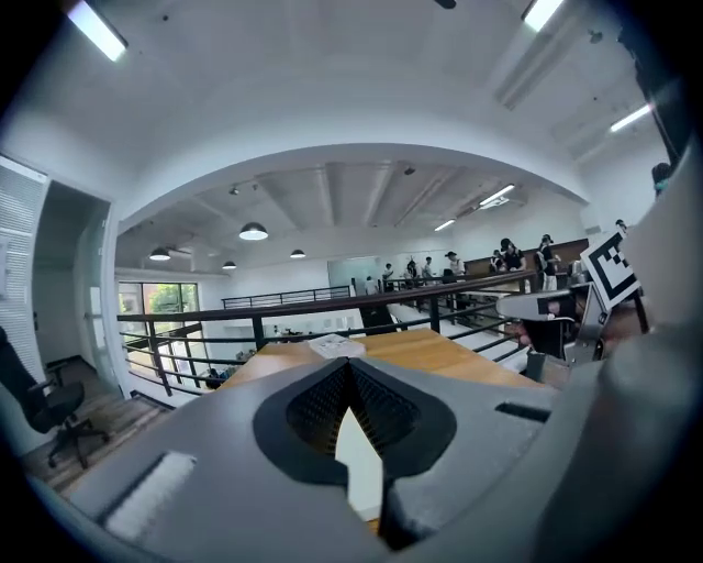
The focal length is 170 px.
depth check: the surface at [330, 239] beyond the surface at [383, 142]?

Yes

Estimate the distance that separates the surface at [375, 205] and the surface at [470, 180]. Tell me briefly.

The distance from the surface at [375, 205] to the surface at [470, 180] is 291 cm.

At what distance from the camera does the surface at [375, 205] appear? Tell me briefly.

The estimated depth of the surface at [375, 205] from the camera is 510 cm.

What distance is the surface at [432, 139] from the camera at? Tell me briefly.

The surface at [432, 139] sits 110 cm from the camera.

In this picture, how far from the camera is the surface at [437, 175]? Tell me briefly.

The camera sees the surface at [437, 175] at a depth of 356 cm.

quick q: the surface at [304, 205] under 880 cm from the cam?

Yes

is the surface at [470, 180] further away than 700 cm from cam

No

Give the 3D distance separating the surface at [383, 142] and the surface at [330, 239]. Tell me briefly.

Measured point to point, the surface at [383, 142] and the surface at [330, 239] are 596 cm apart.

